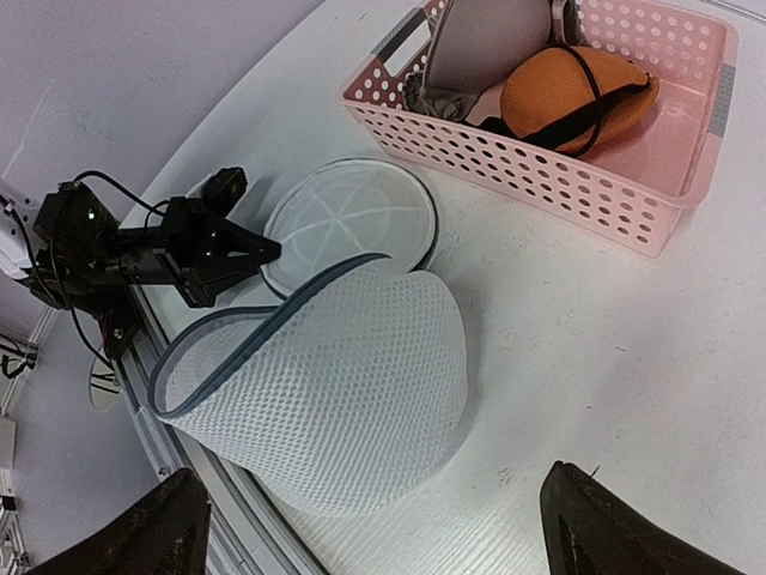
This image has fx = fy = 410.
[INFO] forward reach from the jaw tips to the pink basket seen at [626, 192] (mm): 142
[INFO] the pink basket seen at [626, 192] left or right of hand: right
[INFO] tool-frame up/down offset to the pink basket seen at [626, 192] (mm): up: 49
